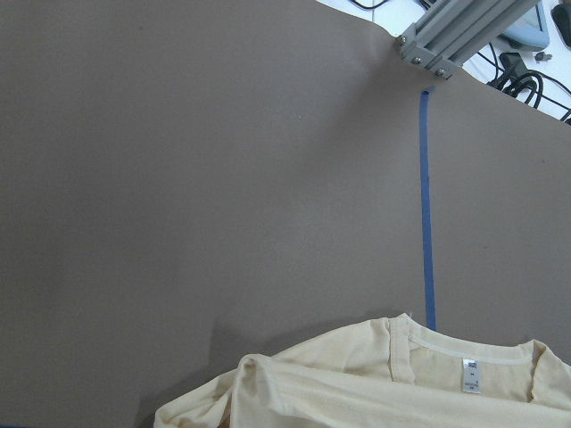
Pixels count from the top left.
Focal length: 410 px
### depth of pixel (121, 69)
12 in

### How far from the camera would you say pixel (502, 53) is?
29 in

### I'd like to know which is nearer the camera: pixel (137, 53) or pixel (165, 277).
Pixel (165, 277)

### Please tell me the depth of pixel (39, 264) as seen from the camera.
10 in

